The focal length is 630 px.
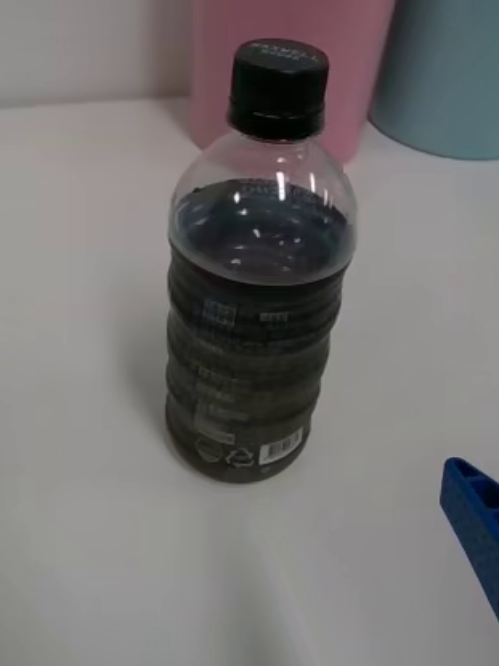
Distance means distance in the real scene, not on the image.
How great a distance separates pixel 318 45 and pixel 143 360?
0.859 feet

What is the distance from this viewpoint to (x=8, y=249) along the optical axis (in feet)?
1.306

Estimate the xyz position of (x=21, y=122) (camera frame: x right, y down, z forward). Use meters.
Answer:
(-0.199, -0.184, 0.532)

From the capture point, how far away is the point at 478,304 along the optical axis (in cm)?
39.8

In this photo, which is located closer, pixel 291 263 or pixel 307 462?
pixel 291 263

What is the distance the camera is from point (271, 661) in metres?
0.230

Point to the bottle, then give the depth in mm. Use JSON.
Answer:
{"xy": [259, 278], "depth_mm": 211}

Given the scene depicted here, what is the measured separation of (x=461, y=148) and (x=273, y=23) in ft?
0.692

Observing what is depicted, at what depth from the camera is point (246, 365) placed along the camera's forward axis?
0.238 meters

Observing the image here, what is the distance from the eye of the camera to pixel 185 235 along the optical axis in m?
0.215

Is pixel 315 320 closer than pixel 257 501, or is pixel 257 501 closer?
pixel 315 320

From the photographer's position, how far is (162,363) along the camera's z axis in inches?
13.13

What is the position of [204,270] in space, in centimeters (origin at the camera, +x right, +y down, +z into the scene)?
(-1.6, -2.2, 21.6)

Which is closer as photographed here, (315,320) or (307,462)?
(315,320)

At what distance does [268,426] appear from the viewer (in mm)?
263

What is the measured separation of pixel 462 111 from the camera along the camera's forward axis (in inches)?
20.69

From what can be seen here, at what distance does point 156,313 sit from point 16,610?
17.7 cm

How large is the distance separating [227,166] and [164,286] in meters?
0.185
